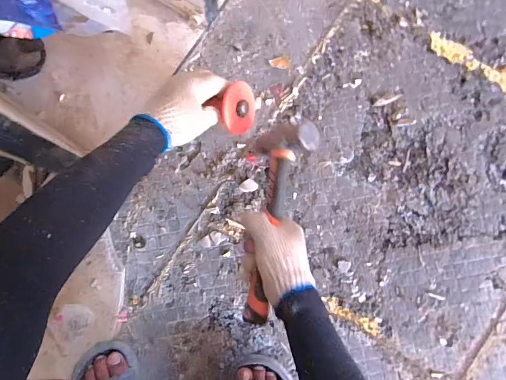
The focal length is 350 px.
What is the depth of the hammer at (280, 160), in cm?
49.6
